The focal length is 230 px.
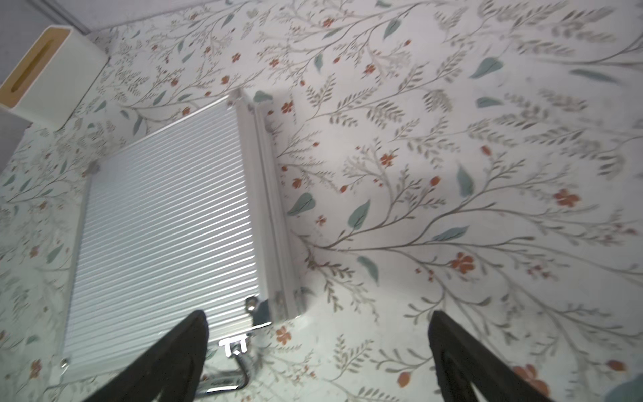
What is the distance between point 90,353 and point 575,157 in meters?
0.42

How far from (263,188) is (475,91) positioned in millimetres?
225

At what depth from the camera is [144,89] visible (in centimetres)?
39.8

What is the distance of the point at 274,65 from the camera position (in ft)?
1.05

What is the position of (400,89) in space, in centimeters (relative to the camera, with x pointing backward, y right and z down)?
(-24.8, 9.0, -11.1)

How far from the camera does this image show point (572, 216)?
6.69 inches

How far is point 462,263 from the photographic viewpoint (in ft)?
0.59

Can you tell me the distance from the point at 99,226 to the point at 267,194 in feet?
0.58

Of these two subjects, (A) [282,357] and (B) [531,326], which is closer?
(B) [531,326]

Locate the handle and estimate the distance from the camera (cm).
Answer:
[226, 379], 20.5 cm

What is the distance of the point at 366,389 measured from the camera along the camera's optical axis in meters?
0.17

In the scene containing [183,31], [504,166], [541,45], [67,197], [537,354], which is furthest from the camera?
[183,31]

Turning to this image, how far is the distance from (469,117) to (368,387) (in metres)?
0.24

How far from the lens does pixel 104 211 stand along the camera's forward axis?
0.752 feet

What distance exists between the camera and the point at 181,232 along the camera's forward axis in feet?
0.64

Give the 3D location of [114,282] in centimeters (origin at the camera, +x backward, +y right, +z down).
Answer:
(-19.7, -18.0, 7.0)

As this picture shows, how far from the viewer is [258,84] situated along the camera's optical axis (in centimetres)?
31.6

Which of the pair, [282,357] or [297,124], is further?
[297,124]
